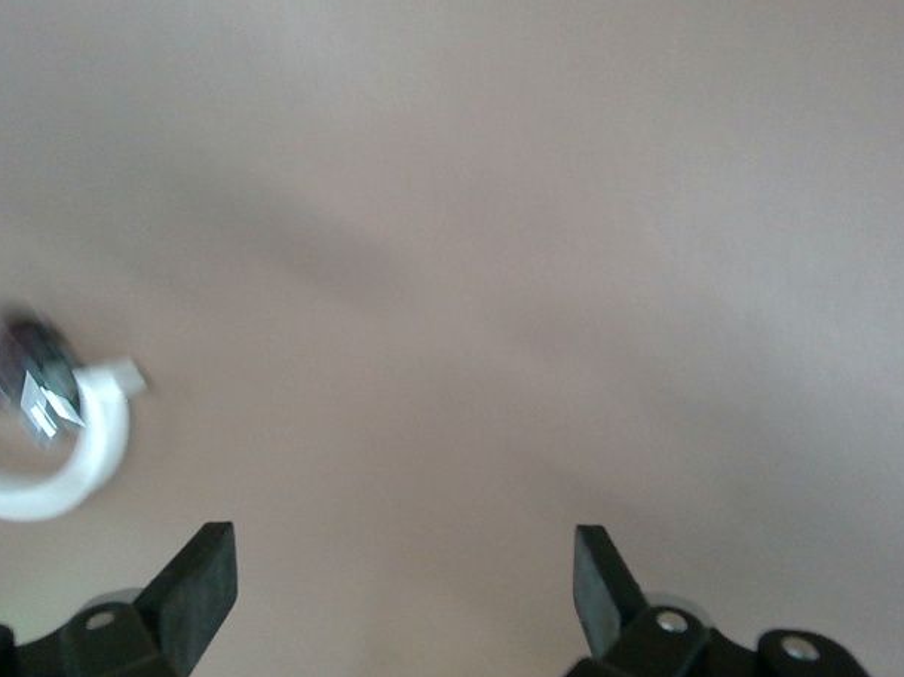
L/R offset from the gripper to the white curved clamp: left by 29.7cm
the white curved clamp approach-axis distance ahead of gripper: 23.6cm
